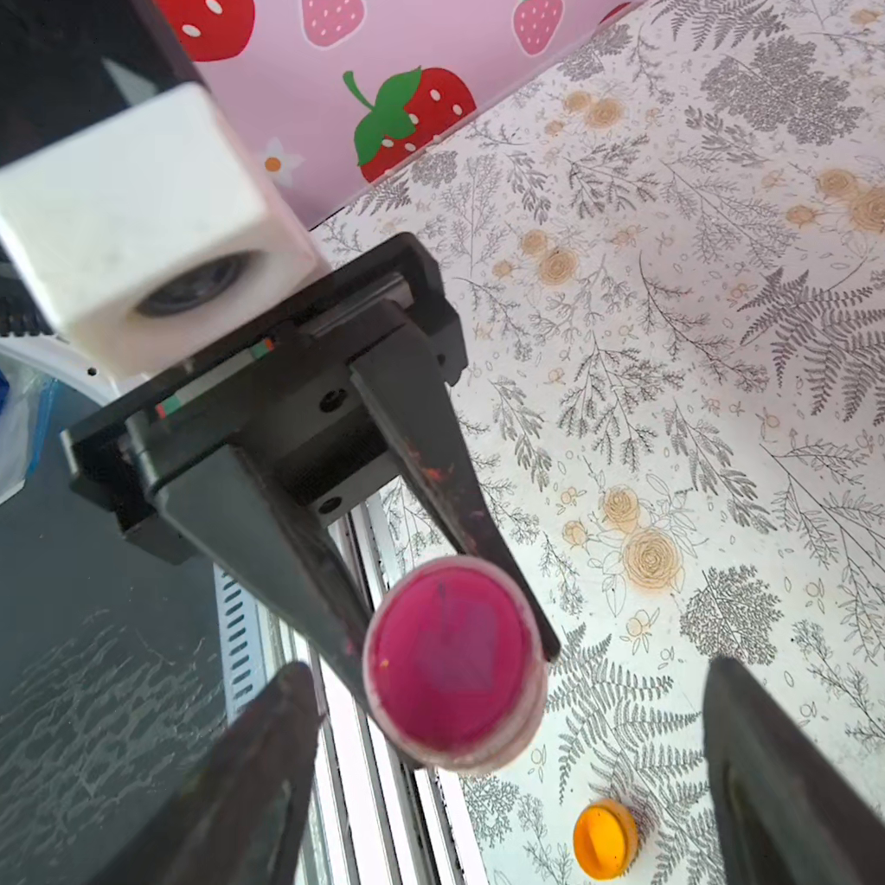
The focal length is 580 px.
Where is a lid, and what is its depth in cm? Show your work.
Pixel: (448, 644)
Edges: (372, 626), (527, 681)
Size in the image = √((527 - 372)² + (681 - 626)²) = 164 px
Real size ≈ 2.9 cm
Depth = focal length × real size / size in the image = 580 × 2.9 / 164 = 10.3 cm
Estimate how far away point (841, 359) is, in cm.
42.2
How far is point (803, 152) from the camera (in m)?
0.510
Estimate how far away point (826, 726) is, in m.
0.336
